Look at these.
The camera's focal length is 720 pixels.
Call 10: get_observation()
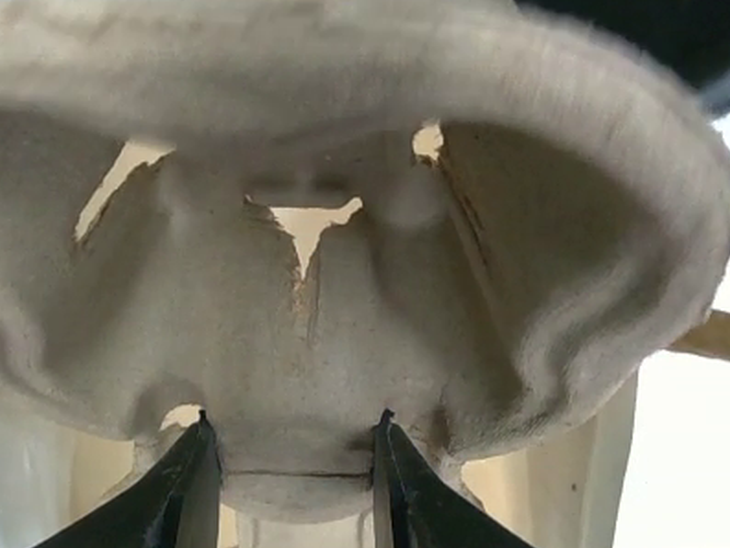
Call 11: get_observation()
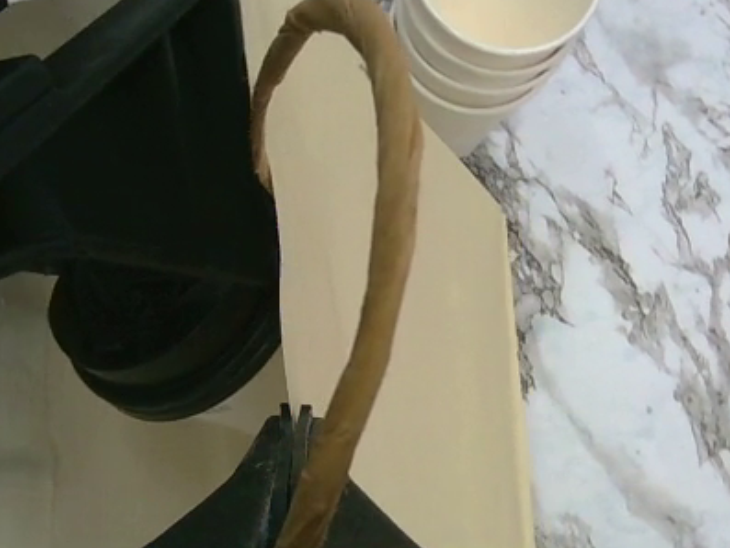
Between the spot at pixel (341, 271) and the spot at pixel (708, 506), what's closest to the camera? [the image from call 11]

the spot at pixel (341, 271)

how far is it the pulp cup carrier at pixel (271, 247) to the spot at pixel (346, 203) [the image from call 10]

0.015 m

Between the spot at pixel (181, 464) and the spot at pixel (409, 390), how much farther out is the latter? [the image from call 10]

0.025 m

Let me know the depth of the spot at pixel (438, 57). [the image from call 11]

0.343 m

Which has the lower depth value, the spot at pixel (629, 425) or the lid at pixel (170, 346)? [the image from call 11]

the lid at pixel (170, 346)

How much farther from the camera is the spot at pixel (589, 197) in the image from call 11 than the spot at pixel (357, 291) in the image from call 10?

0.365 m

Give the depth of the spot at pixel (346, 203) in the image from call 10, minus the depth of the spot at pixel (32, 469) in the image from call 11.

-0.094 m

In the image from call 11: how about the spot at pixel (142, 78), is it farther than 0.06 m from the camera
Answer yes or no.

yes

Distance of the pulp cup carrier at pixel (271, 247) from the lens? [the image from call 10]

0.128 m

